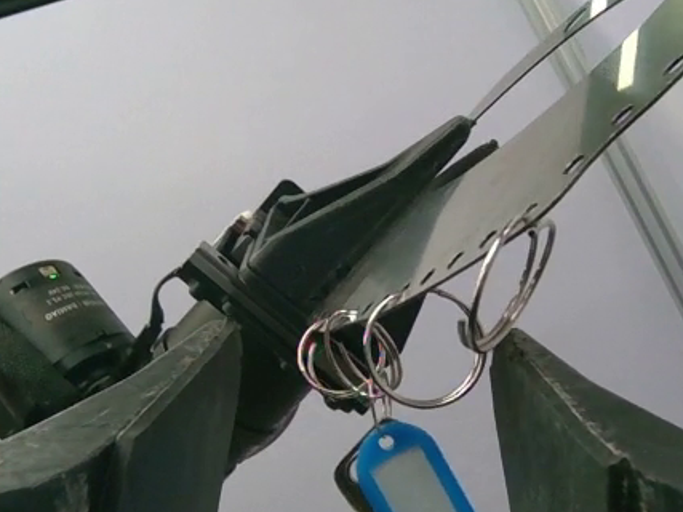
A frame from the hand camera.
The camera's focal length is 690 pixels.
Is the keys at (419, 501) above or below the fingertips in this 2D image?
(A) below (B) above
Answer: A
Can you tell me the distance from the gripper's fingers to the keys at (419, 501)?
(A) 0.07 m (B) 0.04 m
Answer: B
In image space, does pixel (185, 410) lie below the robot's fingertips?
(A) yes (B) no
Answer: A
